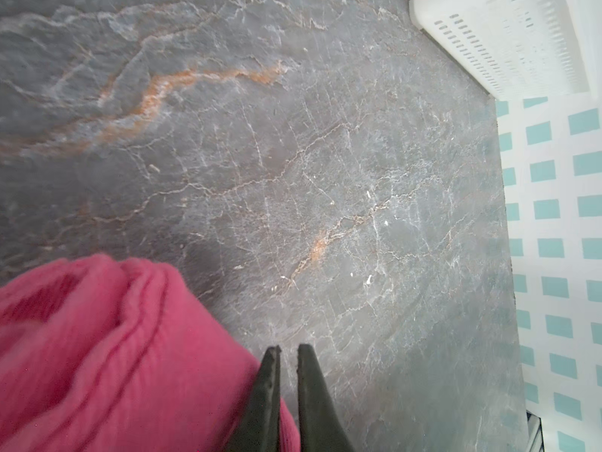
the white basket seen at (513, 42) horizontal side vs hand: Right.
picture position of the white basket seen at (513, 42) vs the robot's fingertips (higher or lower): Higher.
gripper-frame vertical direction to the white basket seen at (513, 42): Up.
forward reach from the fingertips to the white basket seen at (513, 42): 0.245 meters.
